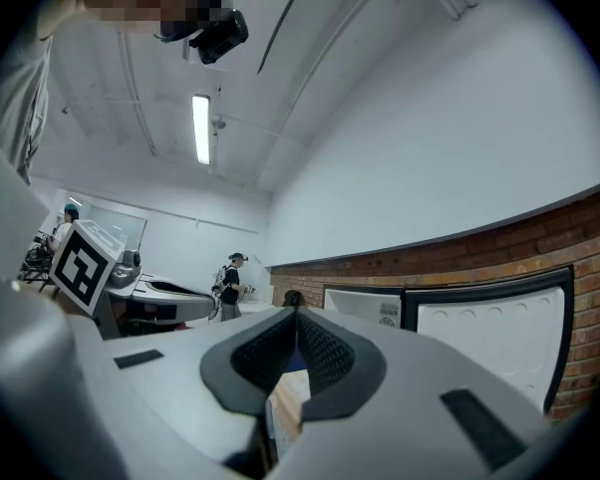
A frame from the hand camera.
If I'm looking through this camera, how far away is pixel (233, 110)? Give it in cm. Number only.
158
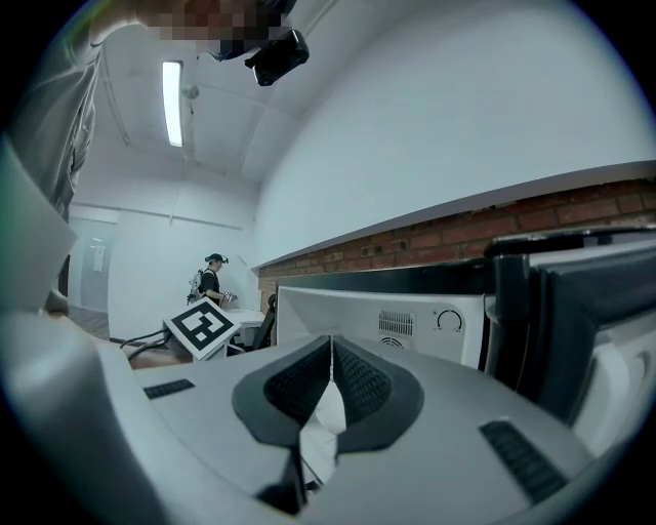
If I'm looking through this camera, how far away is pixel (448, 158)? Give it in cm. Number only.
31
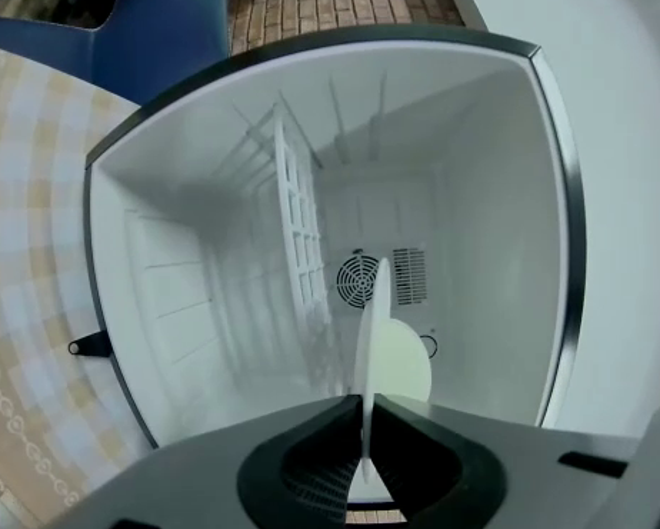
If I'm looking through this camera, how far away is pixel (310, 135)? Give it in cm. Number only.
22
